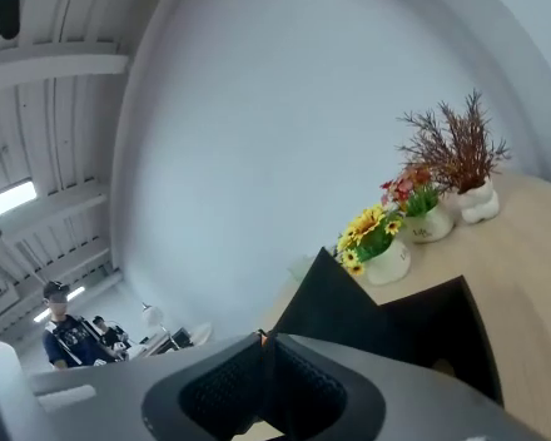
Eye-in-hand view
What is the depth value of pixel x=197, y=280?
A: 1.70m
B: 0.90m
A: 1.70m

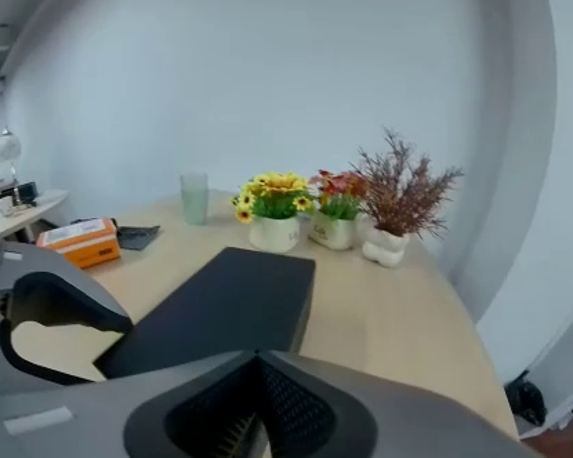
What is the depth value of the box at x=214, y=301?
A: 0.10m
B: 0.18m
B: 0.18m

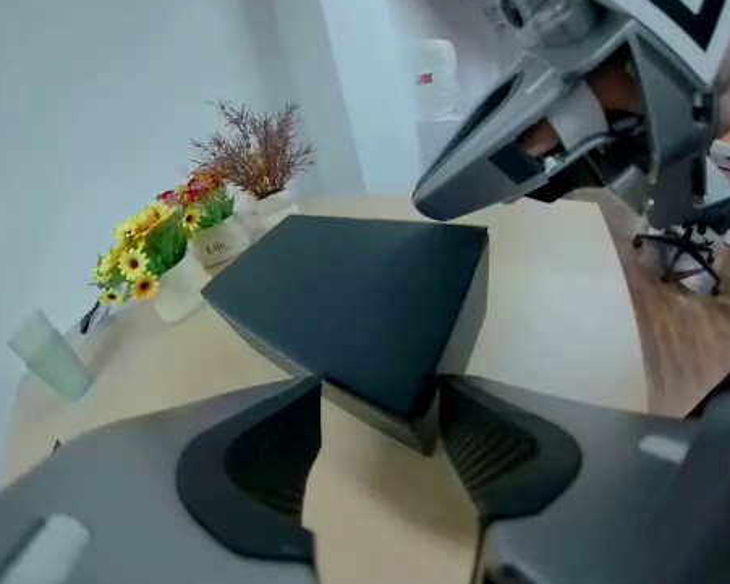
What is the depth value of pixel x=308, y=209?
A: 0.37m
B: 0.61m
B: 0.61m

